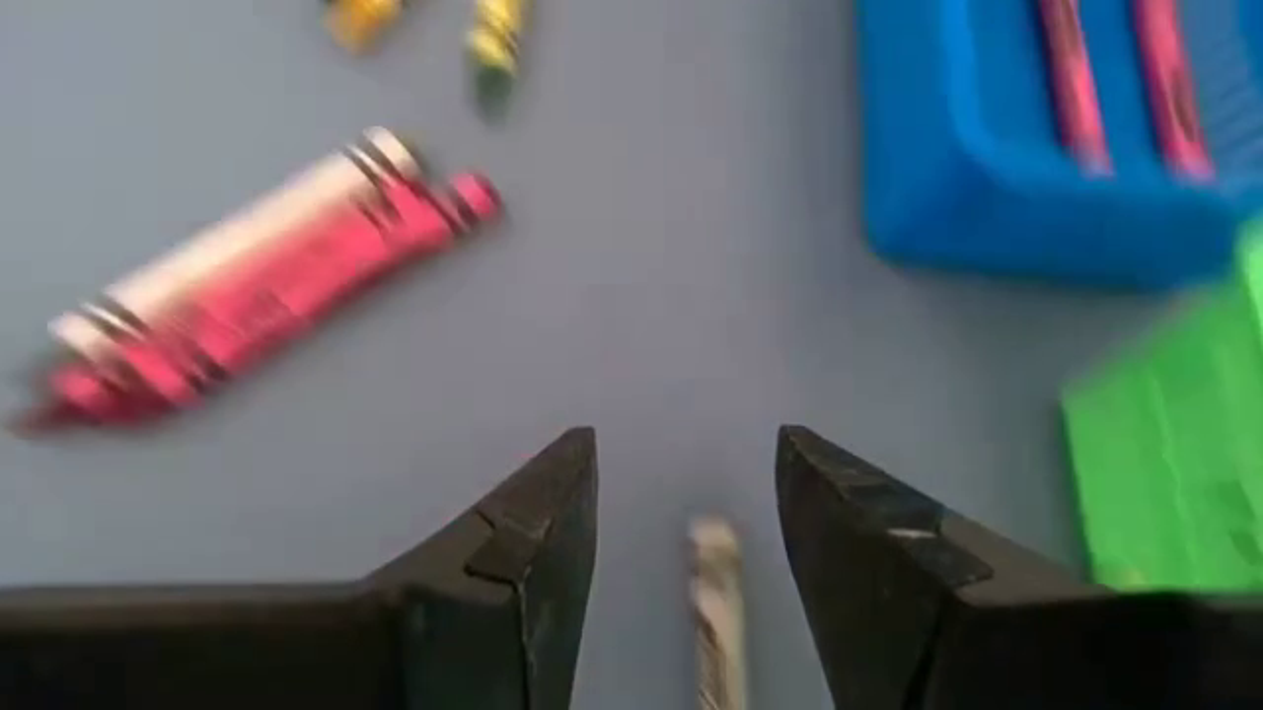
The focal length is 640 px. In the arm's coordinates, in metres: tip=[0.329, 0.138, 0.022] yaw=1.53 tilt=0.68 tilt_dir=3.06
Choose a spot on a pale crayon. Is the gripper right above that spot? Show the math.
Pale crayon: at (715, 602)
Going straight down, the gripper lands at: (672, 480)
Error right in the picture ≈ 0.008 m
Error up in the picture ≈ -0.024 m
Picture right, in the arm's axes = (cos(yaw), sin(yaw)) = (cos(1.53), sin(1.53)) = (0.041, 0.999)
Picture up, in the arm's axes = (-sin(yaw), cos(yaw)) = (-0.999, 0.041)
Move = error right * picture right + error up * picture up = 0.008 * (0.041, 0.999) + (-0.024) * (-0.999, 0.041) = (0.024, 0.007) m
New position = tip + move = (0.329, 0.138) + (0.024, 0.007) = (0.353, 0.145) m
Length of the move = sqrt(0.024^2 + 0.007^2) = 0.025 m
Lined up (within 0.02 m)? 0.025 >= 0.02, so no
